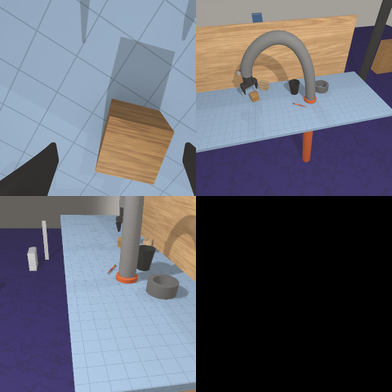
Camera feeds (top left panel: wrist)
Quick one: lateral offset from the jaws to the block at (133,142)? Right: 1.1 centimetres
Along the approach direction, how far must the gripper still advance to reach the block at (133,142)? Approx. 2.1 centimetres
